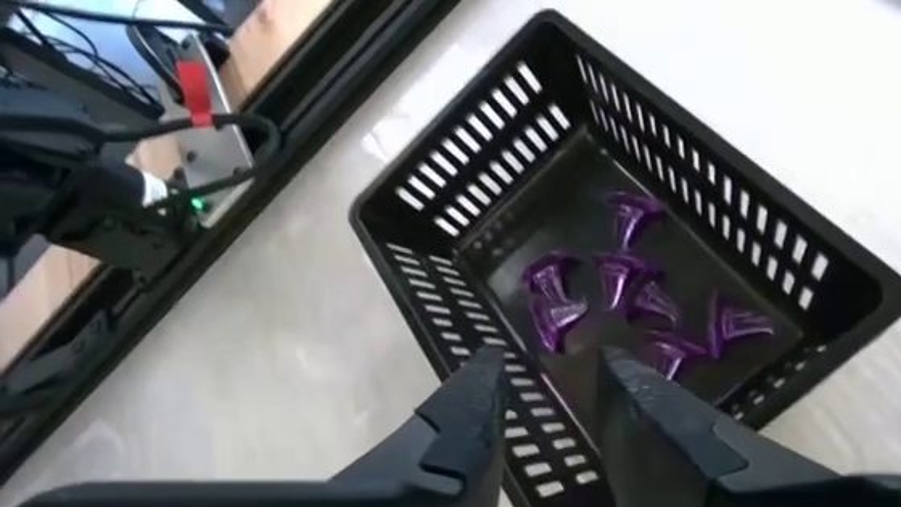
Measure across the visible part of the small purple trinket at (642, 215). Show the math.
Physical span ≈ 1.9 cm
Endpoints: (615, 222), (662, 211)
Span in the image = √((662 − 615)² + (222 − 211)²) = 48 px
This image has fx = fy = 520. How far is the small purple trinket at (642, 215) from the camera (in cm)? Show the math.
Distance = focal length × physical span / span in the image = 520 × 1.9 / 48 = 20.6 cm
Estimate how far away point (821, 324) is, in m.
0.16
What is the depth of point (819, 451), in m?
0.16
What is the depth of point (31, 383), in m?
0.34
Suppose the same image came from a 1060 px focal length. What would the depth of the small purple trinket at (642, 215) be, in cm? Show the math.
Distance = focal length × physical span / span in the image = 1060 × 1.9 / 48 = 42.0 cm
